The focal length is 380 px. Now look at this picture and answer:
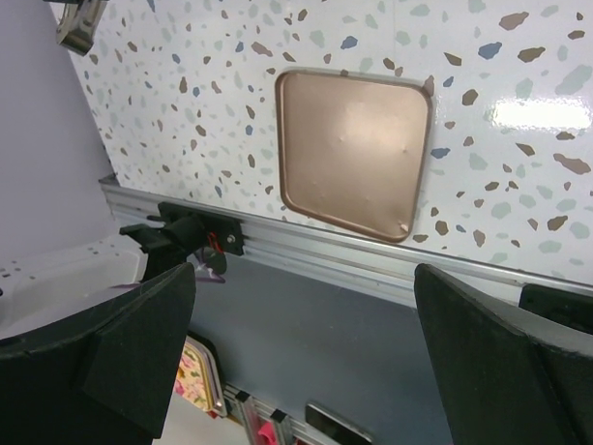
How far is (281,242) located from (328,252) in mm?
83

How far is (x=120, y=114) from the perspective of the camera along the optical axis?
0.674 m

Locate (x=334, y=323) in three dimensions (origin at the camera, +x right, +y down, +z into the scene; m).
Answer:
(0.061, 0.162, 0.607)

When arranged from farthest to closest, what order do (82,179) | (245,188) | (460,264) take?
(82,179)
(245,188)
(460,264)

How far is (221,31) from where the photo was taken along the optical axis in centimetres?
47.2

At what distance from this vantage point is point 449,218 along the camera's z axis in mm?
416

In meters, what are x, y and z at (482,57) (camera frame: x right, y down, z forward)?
(0.163, -0.145, 0.329)

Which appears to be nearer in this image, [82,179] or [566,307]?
[566,307]

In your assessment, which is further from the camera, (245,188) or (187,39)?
(245,188)

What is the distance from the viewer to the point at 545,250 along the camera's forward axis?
37.2cm

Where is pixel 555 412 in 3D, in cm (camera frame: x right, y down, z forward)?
(4.5, 3.3, 6.4)

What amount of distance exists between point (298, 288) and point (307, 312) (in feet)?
0.162

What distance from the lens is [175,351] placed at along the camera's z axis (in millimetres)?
129

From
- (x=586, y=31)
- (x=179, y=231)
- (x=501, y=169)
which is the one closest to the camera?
(x=586, y=31)

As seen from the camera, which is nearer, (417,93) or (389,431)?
(417,93)

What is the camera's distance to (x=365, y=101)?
407 mm

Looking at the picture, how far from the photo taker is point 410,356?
1.784 ft

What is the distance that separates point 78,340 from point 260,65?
1.444ft

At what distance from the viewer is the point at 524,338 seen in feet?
0.247

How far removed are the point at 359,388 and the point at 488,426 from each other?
61.4cm

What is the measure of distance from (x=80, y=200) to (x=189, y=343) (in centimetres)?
38.8

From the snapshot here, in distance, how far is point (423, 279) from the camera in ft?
0.455
